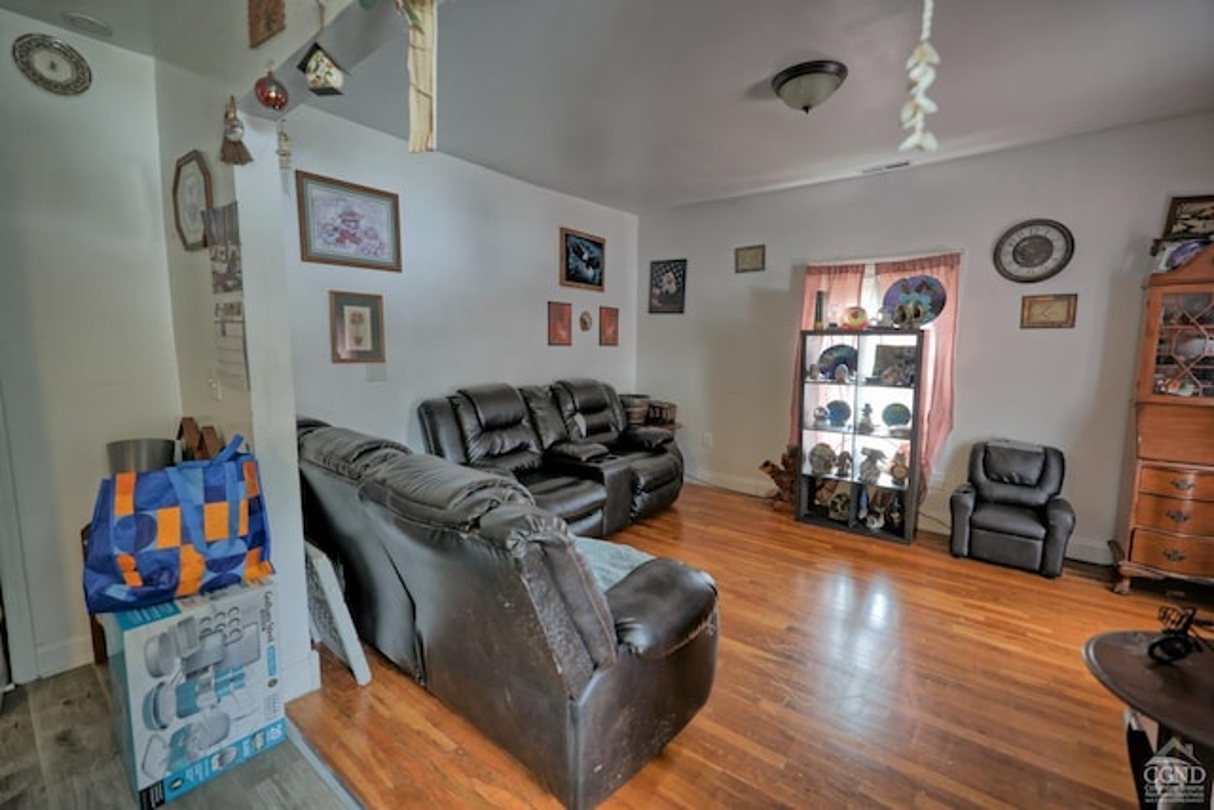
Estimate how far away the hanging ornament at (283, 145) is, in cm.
188.8
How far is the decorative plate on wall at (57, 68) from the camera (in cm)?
194.1
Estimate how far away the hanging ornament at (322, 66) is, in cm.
138.9
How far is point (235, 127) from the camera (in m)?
1.66
